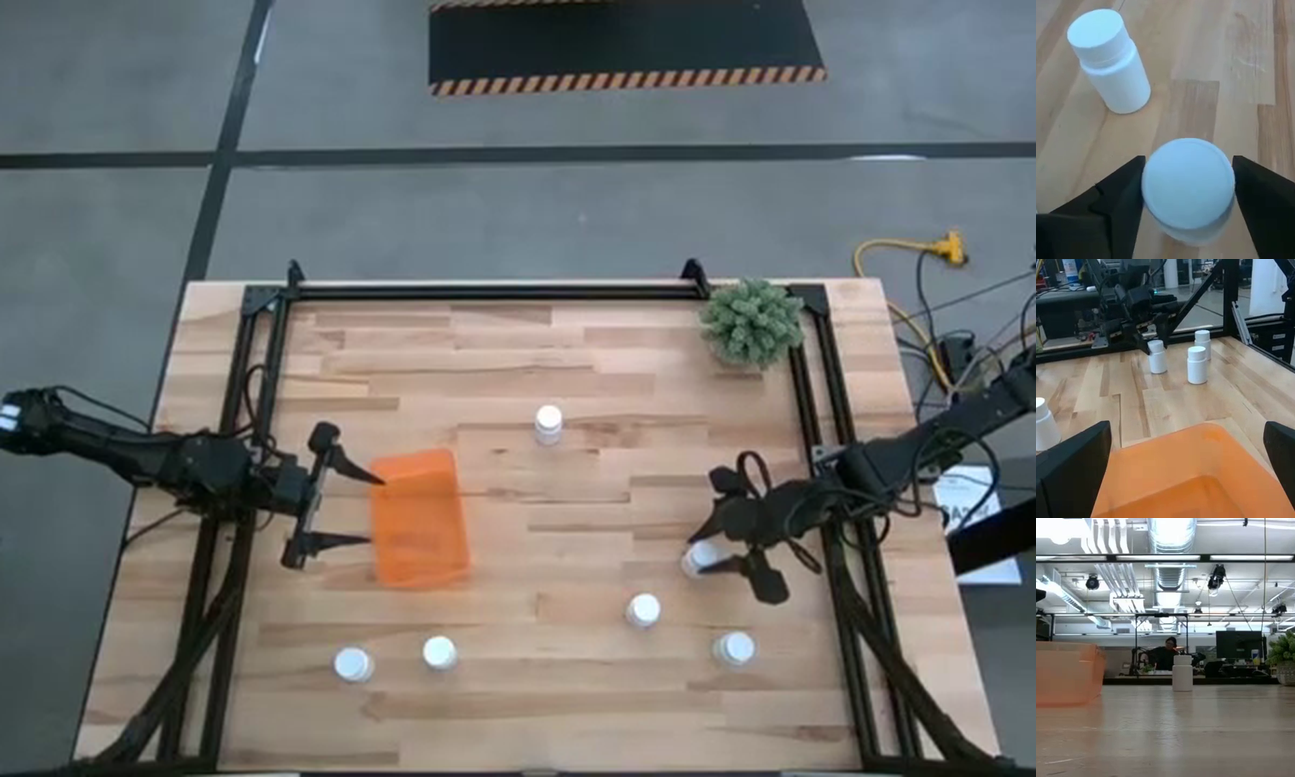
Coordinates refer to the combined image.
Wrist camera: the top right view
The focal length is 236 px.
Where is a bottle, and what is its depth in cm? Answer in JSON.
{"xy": [1188, 183], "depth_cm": 8.7}
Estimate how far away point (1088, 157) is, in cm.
18.0
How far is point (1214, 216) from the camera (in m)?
0.08
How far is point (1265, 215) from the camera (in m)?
0.08
